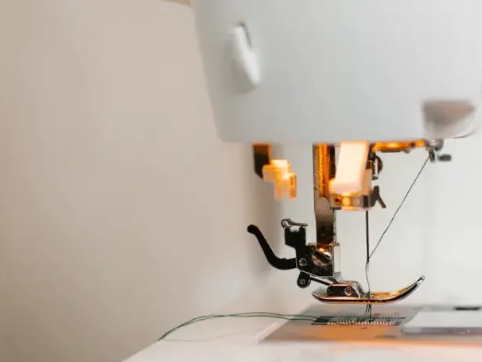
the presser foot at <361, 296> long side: 33 mm.
